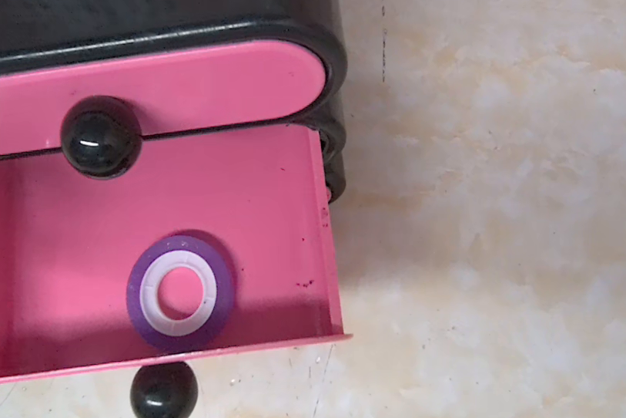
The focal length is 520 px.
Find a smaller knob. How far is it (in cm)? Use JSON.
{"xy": [101, 139], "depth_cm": 19.4}
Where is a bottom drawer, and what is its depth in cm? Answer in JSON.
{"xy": [224, 187], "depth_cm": 27.9}
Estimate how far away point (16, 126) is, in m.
0.213
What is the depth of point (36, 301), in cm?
27.2
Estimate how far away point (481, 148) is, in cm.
36.0
